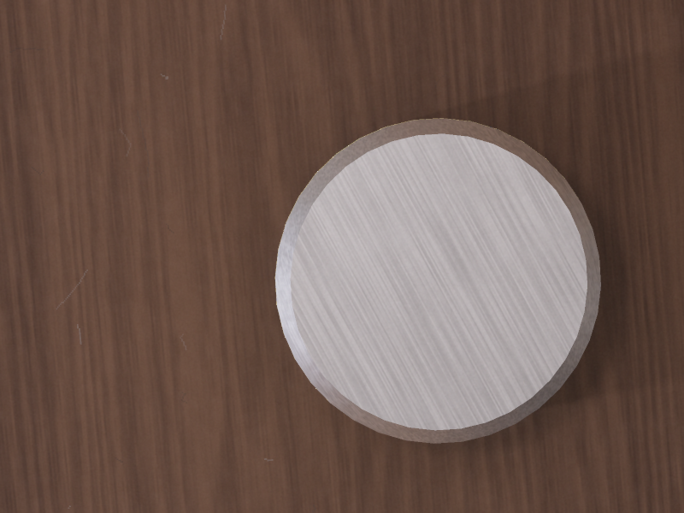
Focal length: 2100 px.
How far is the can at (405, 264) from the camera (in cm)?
54.4
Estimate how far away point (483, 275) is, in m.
0.544
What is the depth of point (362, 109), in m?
0.576
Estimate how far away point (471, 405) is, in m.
0.545
